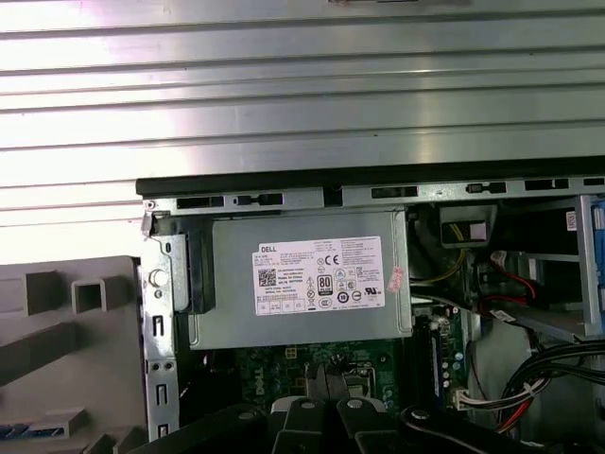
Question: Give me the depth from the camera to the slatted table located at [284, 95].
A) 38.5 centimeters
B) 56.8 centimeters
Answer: A

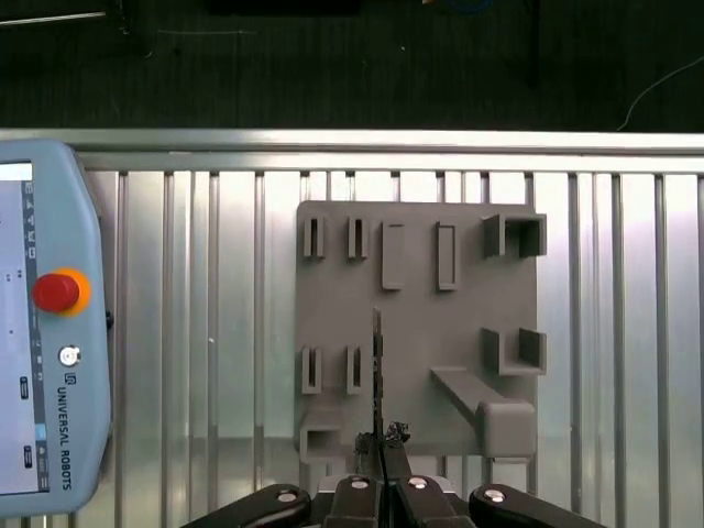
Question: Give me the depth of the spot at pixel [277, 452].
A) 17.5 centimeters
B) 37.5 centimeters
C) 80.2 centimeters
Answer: B

